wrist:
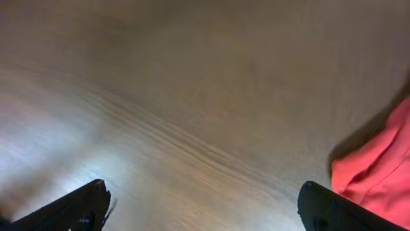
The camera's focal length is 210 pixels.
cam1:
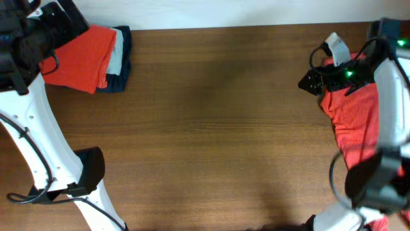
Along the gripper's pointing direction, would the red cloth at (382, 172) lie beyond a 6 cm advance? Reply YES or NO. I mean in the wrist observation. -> YES.
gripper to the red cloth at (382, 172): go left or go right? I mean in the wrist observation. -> Right.
